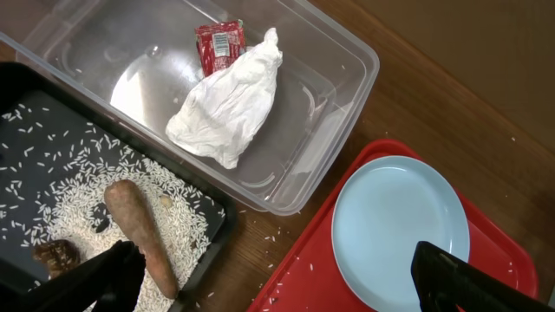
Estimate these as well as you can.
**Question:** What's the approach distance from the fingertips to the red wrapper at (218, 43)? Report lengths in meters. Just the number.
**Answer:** 0.270

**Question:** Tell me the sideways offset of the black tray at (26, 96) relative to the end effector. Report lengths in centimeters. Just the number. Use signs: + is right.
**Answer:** -26.1

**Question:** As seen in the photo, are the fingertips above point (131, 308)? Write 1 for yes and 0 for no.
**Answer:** 1

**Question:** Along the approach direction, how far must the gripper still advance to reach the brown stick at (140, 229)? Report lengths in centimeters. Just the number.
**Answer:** 13.7

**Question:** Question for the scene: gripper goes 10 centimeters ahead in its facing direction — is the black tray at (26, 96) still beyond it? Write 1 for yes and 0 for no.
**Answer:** 1

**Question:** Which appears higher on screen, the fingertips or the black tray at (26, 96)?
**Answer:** the black tray at (26, 96)

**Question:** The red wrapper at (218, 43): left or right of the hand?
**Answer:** left

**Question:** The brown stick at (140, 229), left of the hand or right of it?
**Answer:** left

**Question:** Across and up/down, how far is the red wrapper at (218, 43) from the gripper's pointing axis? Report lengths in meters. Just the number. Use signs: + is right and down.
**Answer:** (-0.066, -0.048)

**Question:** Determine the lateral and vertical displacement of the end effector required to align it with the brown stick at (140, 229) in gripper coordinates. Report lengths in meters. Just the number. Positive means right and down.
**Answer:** (-0.130, 0.106)

